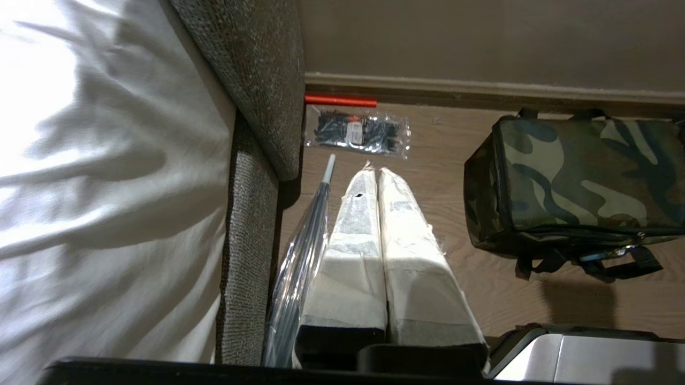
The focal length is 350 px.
the spot at (334, 30) camera depth - 62.7 cm
distance camera to the spot at (420, 172) - 75.9 cm
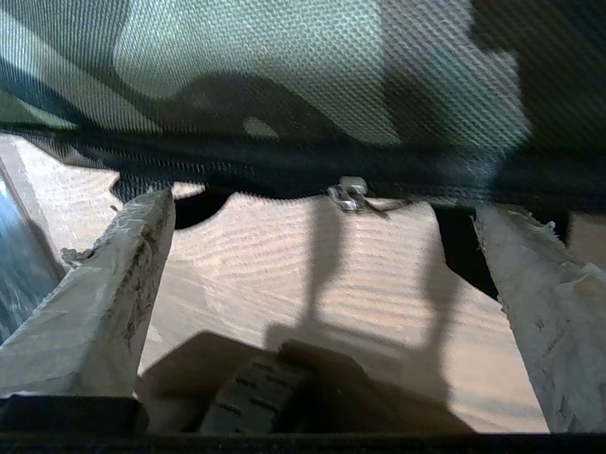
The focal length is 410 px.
the spot at (291, 227) camera depth - 34.3 cm
distance camera to the spot at (83, 46) - 11.9 cm
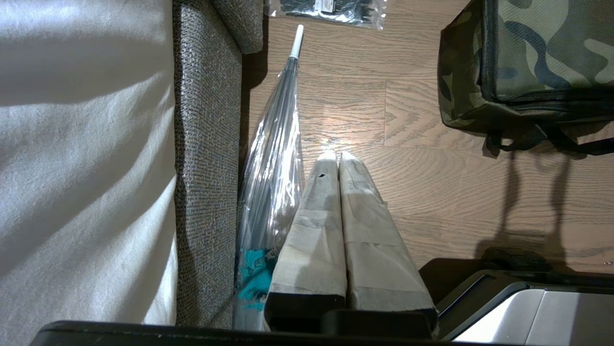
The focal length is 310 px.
the spot at (238, 280) camera depth - 52.9 cm
distance camera to the spot at (503, 171) - 60.8 cm
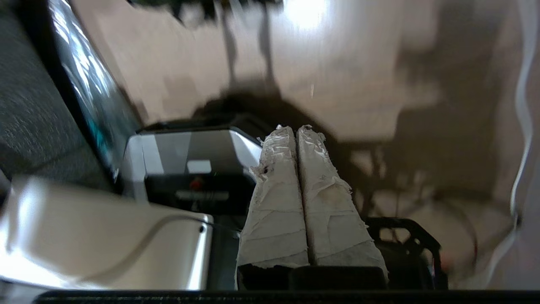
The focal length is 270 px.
the spot at (305, 91) camera depth - 68.1 cm
distance camera to the spot at (72, 145) - 79.2 cm
